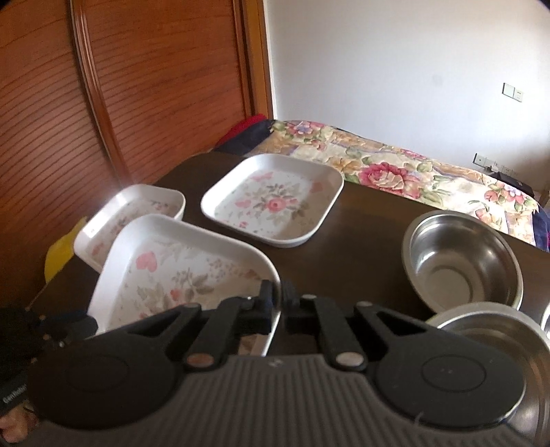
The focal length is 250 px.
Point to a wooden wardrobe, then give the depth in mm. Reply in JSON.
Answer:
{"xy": [120, 86], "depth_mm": 568}

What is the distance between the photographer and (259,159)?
0.346m

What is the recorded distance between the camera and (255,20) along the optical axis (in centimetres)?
147.7

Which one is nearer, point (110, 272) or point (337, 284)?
point (110, 272)

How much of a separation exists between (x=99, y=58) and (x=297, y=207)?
71.8cm

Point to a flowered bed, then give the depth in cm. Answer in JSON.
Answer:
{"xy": [395, 165], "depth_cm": 98.7}

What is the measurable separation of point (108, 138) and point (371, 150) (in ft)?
3.473

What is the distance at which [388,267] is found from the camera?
22.1cm

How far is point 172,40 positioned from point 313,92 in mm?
1447

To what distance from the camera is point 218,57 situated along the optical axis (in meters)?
0.844

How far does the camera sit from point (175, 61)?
0.692m

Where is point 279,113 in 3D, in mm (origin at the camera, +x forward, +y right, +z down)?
(2171, 13, -1027)

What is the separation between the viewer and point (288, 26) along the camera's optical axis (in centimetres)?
154.4

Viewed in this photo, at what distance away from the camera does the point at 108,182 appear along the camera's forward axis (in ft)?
2.274

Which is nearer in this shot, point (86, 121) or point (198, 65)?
point (86, 121)

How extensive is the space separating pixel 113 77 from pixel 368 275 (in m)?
0.807

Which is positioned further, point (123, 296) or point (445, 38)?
point (445, 38)

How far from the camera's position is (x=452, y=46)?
1.016 meters

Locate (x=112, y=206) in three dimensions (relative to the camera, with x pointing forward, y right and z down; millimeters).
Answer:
(314, -243, -28)
